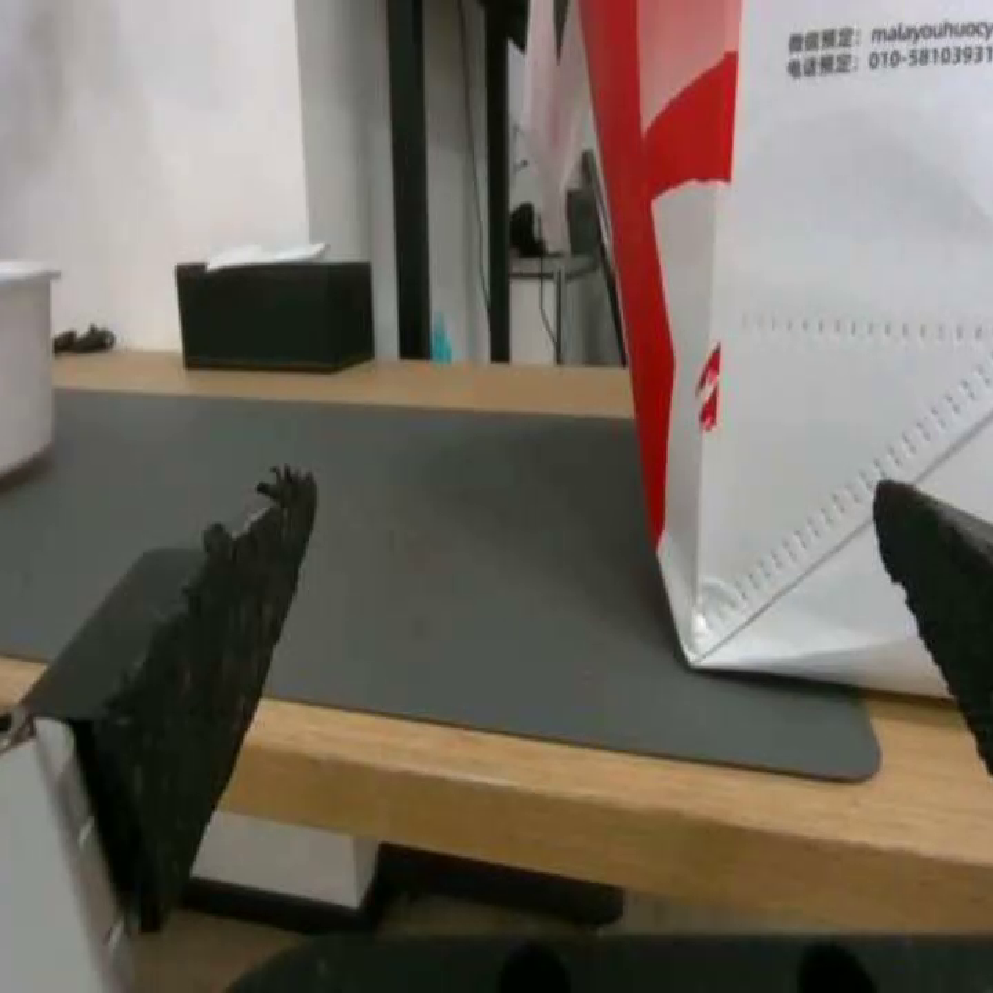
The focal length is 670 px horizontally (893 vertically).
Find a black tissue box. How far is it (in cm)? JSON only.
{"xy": [290, 315], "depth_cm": 78.0}
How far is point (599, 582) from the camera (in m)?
0.339
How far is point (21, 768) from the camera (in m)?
0.067
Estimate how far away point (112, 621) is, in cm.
8.4
